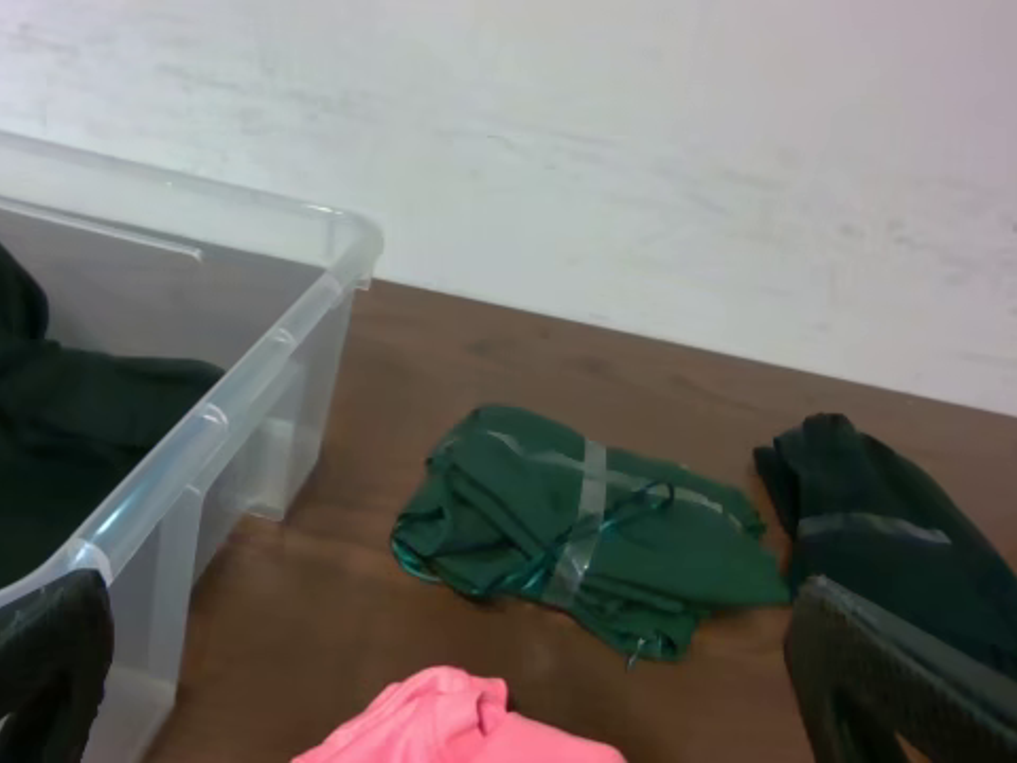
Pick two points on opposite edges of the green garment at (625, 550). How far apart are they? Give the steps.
True size ≈ 16.6 cm
Opposite edges: (426, 477), (770, 603)
Apparent size = √((770 - 426)² + (603 - 477)²) = 366 px
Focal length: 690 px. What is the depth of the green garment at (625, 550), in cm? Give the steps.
Depth = focal length · true size / apparent size = 690 · 16.6 / 366 = 31.3 cm
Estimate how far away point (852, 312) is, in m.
0.59
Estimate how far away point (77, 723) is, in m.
0.09
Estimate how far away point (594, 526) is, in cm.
31.4
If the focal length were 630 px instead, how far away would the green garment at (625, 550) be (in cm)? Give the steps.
Depth = focal length · true size / apparent size = 630 · 16.6 / 366 = 28.6 cm
